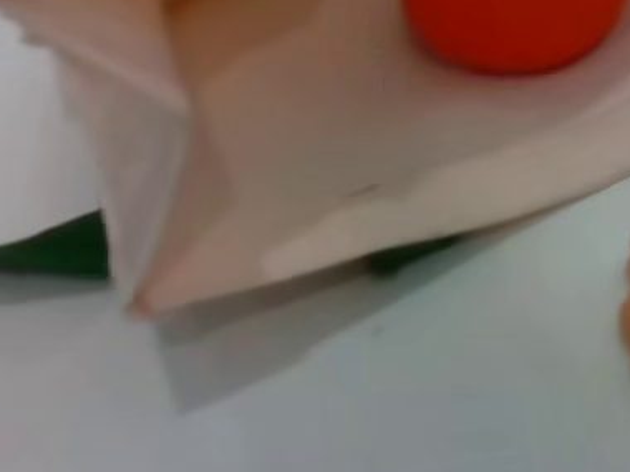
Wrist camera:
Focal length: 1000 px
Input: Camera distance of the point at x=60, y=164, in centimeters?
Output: roughly 41.4 cm
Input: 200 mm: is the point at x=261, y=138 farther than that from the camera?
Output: yep
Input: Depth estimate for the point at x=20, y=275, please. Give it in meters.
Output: roughly 0.370 m
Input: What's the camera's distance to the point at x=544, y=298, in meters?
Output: roughly 0.293 m
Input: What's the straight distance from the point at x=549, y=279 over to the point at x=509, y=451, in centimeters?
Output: roughly 6.1 cm
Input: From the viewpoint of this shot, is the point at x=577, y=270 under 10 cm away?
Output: nope
